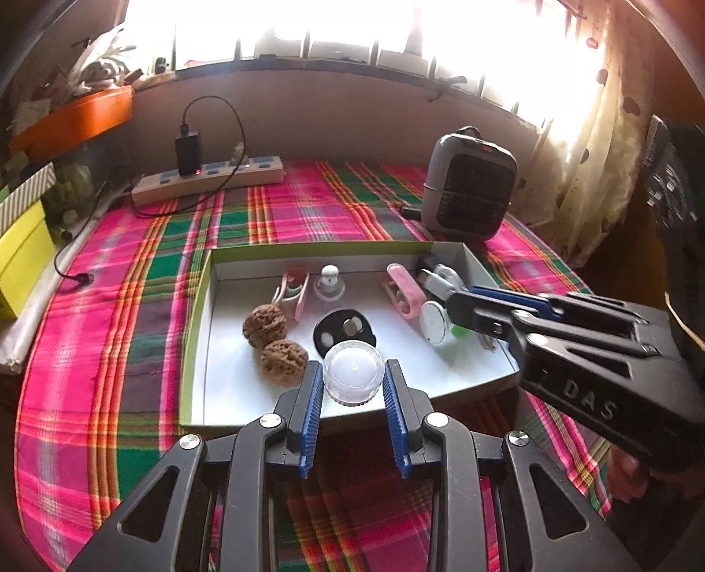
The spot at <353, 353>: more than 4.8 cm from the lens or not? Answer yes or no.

yes

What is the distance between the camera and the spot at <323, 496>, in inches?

4.7

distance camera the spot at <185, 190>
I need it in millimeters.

331

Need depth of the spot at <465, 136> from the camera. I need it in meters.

0.258

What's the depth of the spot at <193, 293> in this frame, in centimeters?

20.7

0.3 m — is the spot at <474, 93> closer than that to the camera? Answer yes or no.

no

